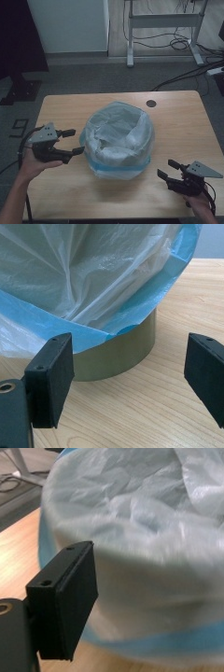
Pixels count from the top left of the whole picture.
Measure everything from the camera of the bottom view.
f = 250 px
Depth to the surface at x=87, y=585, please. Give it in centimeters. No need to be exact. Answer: Depth: 10 centimeters.
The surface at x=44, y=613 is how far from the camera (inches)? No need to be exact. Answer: Its depth is about 3 inches.
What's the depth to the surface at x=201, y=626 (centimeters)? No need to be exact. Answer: Roughly 16 centimeters.
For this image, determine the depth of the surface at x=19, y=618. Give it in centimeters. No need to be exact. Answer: 7 centimeters, roughly.
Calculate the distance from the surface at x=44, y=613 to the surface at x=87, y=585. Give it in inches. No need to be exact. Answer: I'd say 1 inch.
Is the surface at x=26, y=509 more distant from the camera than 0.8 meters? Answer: yes
